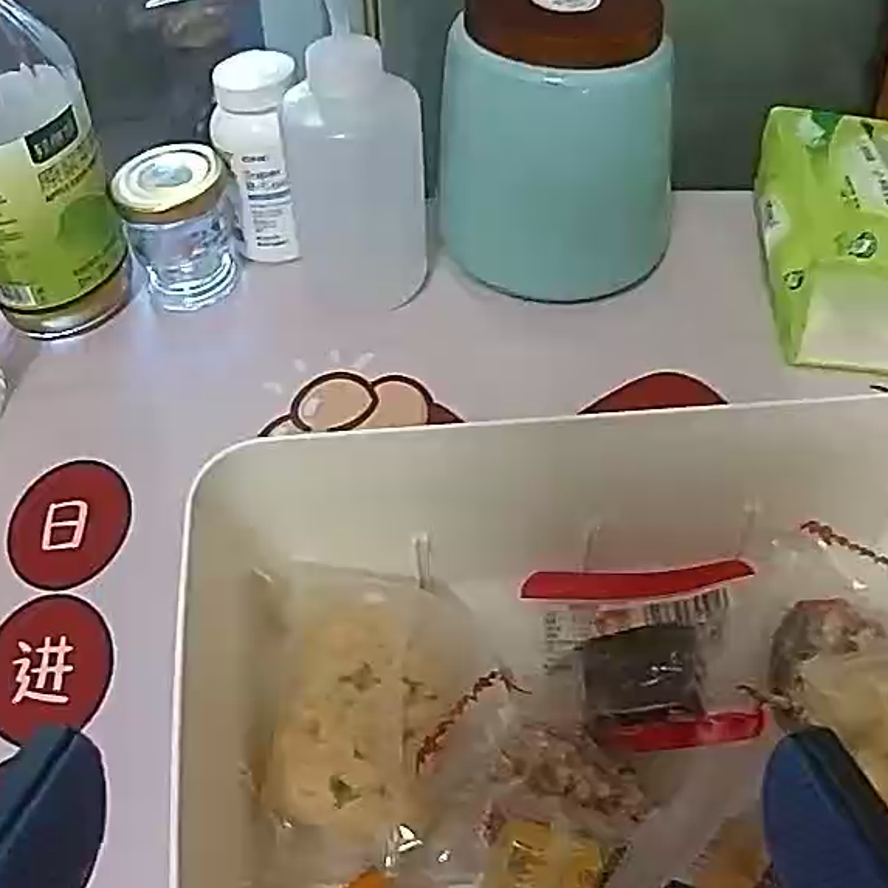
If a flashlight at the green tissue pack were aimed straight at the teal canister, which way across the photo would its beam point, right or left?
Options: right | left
left
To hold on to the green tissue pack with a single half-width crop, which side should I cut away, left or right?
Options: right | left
left
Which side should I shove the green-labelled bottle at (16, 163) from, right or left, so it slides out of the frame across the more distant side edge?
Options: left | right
left
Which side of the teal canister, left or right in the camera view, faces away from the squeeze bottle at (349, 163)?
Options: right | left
right
